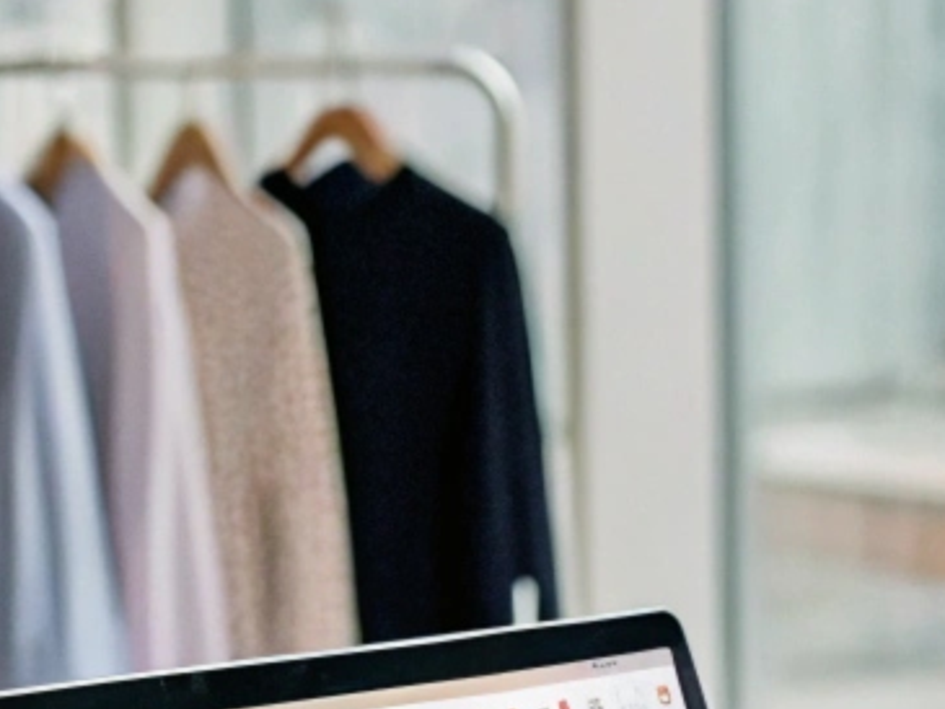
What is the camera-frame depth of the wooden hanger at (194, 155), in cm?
313.9
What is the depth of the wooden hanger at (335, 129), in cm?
324.2
